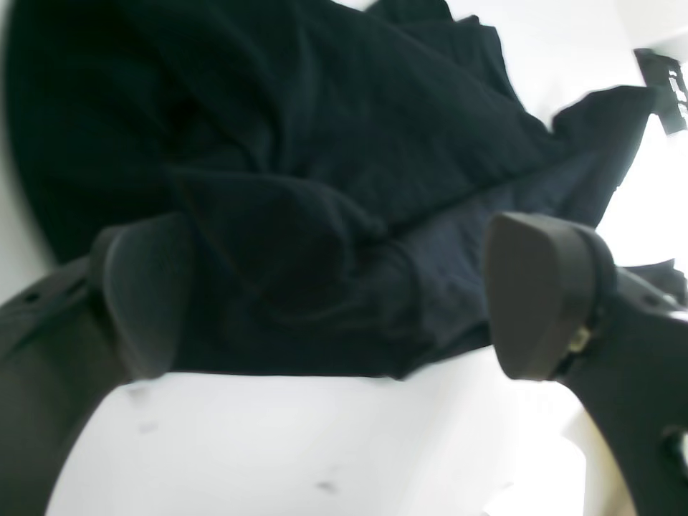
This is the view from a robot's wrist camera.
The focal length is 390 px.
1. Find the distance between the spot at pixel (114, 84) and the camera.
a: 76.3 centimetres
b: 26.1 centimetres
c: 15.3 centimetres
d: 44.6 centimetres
c
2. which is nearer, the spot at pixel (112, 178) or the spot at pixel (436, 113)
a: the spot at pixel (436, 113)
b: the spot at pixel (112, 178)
b
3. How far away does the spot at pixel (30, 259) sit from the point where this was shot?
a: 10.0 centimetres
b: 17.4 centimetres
b
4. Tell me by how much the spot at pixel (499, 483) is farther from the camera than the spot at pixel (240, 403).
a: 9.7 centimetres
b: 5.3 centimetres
a
